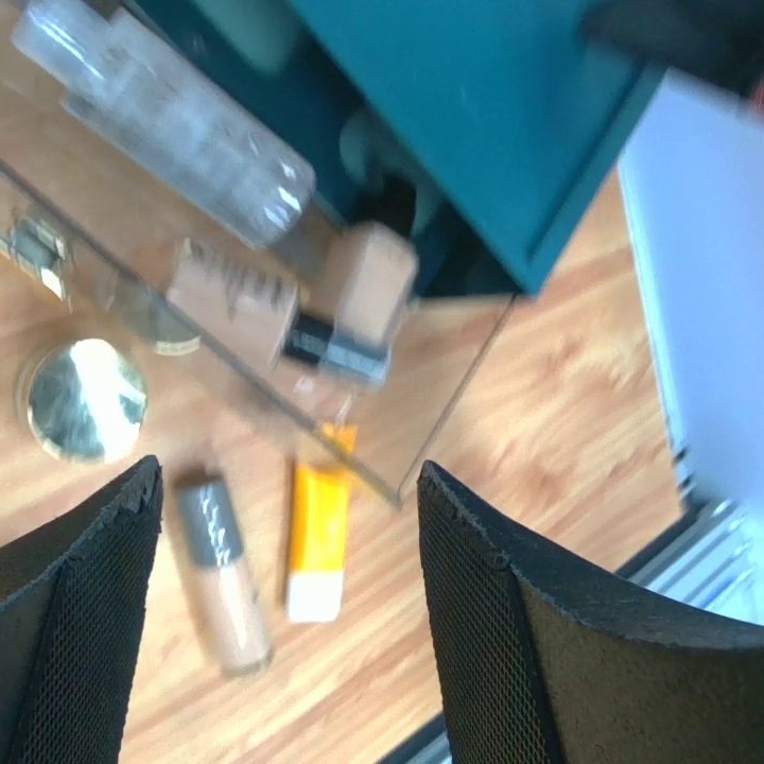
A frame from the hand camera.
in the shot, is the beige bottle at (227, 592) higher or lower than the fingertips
The beige bottle at (227, 592) is lower in the shot.

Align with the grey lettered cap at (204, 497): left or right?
Confirmed: left.

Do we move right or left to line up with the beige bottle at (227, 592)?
My answer: left.

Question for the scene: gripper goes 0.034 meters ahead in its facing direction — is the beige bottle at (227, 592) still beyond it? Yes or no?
yes

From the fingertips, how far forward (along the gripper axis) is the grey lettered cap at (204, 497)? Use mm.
Something like 110 millimeters.

